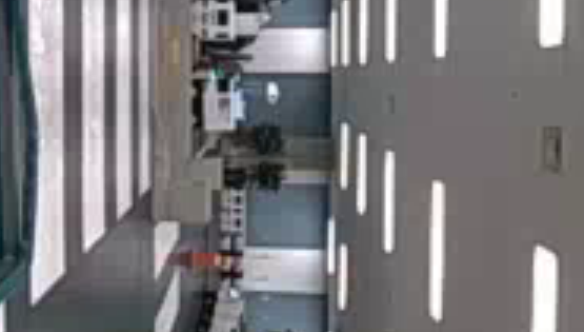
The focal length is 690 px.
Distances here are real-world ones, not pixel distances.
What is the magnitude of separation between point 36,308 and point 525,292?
9.828 ft

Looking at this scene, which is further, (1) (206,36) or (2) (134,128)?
(1) (206,36)

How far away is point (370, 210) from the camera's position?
400.27 inches

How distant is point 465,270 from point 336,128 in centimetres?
820.2

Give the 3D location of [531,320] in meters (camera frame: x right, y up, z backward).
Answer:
(1.397, -0.910, -4.517)

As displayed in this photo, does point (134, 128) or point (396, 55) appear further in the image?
point (396, 55)

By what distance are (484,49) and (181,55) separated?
3.372 metres

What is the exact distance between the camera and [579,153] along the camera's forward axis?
151.75 inches

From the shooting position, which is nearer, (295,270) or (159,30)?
(159,30)

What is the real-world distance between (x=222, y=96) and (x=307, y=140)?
4867mm

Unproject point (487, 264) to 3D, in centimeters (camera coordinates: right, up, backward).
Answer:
(136.6, -68.6, -533.6)

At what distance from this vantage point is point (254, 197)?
46.885 ft

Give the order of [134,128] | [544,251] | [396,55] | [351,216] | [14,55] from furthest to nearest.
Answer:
1. [351,216]
2. [396,55]
3. [134,128]
4. [544,251]
5. [14,55]

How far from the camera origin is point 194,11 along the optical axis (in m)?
8.839

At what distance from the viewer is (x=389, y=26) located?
8.736 metres

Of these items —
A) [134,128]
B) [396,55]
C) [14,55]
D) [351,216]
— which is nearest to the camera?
[14,55]

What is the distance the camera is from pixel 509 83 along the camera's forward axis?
483.6cm

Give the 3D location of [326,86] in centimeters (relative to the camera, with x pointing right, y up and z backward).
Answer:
(64.2, 158.9, -1389.4)

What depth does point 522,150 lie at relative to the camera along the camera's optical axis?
15.146 ft

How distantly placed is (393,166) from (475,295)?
3.246m

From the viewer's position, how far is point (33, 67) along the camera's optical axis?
3.007m

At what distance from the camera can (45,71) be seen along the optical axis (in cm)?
318.7

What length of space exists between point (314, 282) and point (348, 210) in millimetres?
2567
